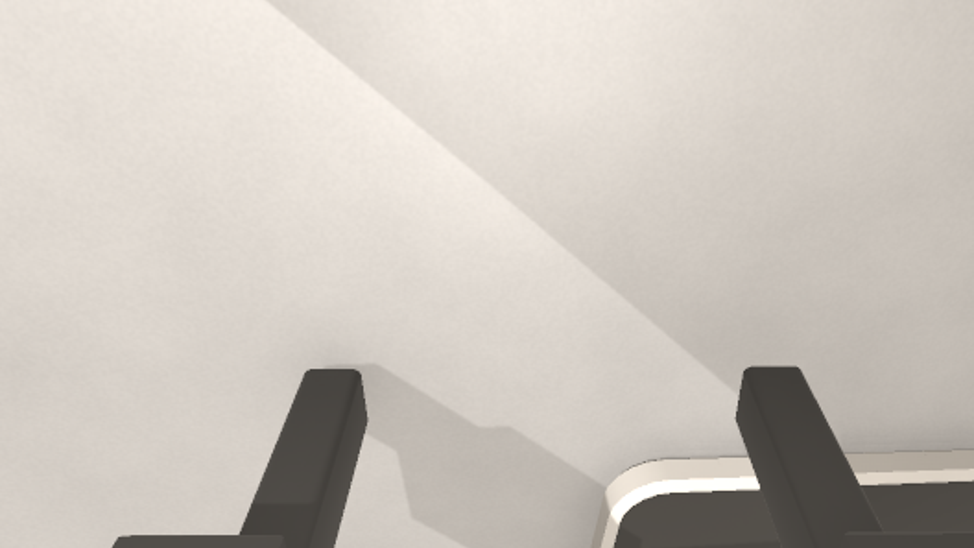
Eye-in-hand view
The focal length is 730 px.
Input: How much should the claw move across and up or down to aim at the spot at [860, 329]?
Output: Right 5.8 cm, up 0.3 cm
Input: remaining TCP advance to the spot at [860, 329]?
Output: 1.5 cm
